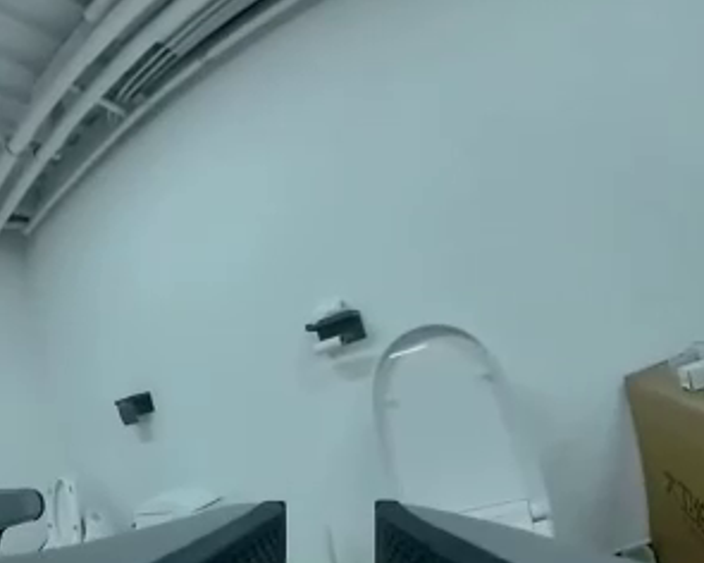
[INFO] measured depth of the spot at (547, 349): 99 cm
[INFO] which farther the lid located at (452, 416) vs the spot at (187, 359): The spot at (187, 359)
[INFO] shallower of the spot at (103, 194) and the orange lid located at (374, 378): No orange lid visible
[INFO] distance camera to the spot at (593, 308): 96 cm
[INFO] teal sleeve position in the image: Teal sleeve not visible
